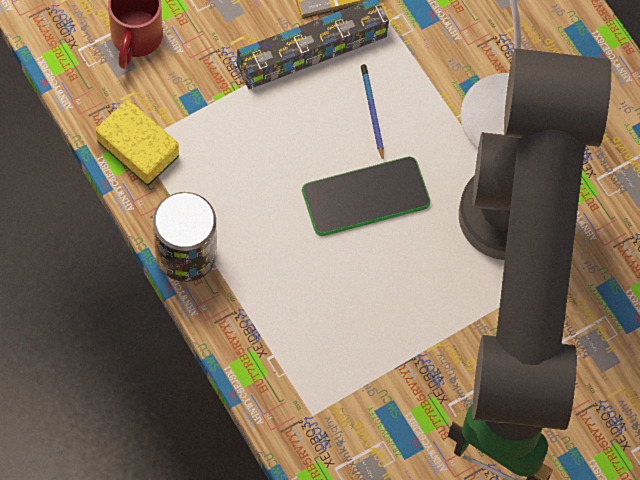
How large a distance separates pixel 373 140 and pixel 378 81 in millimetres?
81

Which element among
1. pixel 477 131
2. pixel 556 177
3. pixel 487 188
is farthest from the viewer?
pixel 477 131

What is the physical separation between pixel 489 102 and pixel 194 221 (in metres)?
0.423

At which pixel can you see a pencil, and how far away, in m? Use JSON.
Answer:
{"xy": [372, 110], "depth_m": 2.853}

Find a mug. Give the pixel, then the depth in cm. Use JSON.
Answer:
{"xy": [135, 27], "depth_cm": 280.2}

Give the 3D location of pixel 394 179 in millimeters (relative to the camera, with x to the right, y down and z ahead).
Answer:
(91, -74, 2818)

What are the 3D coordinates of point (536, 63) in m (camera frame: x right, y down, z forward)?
(0.214, -0.175, 2.285)

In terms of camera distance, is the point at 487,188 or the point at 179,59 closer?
the point at 487,188

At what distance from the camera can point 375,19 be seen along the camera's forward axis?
285.8cm

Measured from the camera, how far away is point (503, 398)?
7.671 feet

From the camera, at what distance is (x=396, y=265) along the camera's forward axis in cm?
278.5

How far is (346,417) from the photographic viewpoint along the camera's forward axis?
2711mm

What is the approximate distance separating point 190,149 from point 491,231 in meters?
0.384

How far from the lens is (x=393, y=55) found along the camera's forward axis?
289.1 cm

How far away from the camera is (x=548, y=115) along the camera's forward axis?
2.280 metres

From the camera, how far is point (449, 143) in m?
2.849

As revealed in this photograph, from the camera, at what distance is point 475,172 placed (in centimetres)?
272.4

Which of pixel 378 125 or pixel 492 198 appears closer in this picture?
pixel 492 198

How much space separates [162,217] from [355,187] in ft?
0.873
